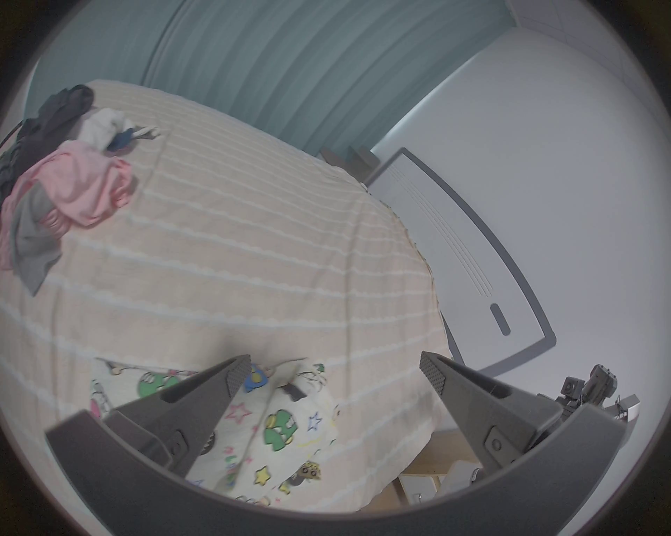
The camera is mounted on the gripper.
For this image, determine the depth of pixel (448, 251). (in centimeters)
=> 83.9cm
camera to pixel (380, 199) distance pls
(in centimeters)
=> 123.3cm
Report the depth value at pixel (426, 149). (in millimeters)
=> 1015mm
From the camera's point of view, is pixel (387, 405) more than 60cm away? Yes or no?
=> no
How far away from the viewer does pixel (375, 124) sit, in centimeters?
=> 122.9cm
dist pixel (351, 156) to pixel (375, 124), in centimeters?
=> 34.6cm
